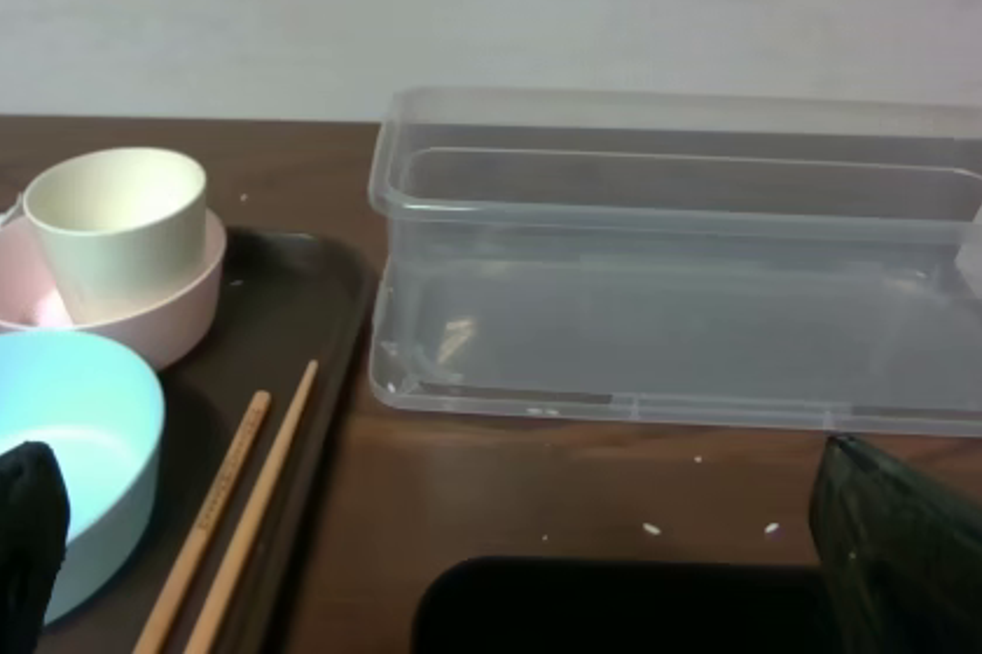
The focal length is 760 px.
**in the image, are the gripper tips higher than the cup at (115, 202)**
No

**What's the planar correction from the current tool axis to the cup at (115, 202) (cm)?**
Left: 14.4 cm, down: 6.3 cm

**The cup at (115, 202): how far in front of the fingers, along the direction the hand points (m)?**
Approximately 0.252 m

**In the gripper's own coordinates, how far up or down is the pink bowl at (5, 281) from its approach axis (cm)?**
Down: 9.7 cm

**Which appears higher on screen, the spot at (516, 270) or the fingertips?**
The spot at (516, 270)

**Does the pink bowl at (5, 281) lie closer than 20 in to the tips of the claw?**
Yes

